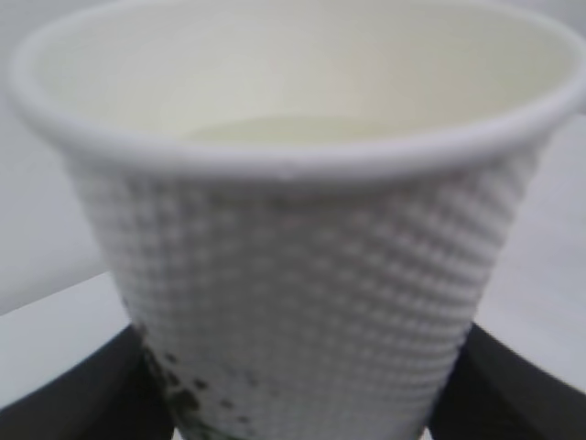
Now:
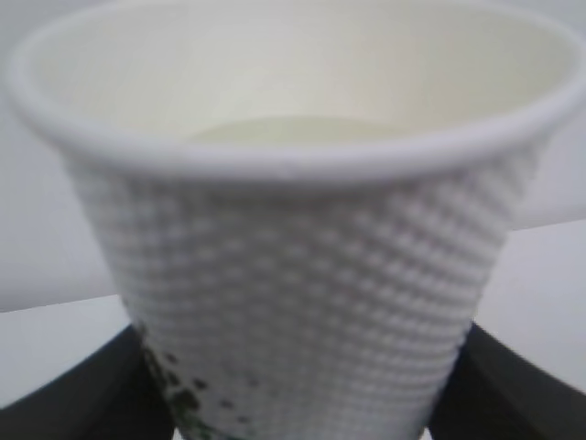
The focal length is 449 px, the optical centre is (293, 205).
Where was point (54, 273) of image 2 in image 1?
out of view
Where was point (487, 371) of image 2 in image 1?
on the gripper
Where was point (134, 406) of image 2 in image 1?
on the gripper
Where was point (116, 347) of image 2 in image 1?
on the gripper
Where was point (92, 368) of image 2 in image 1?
on the gripper
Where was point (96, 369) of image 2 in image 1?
on the gripper
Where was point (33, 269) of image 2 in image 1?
out of view
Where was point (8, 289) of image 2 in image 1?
out of view
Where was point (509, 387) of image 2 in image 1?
on the gripper
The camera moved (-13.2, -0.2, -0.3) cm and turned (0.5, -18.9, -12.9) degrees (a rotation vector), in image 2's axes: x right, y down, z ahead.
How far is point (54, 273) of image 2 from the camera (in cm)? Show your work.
In image 1: out of view, so can't triangulate
Estimated depth ≈ 32.3 cm
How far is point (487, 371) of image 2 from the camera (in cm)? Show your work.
In image 1: it moves with the camera, so can't triangulate
Estimated depth ≈ 7.5 cm
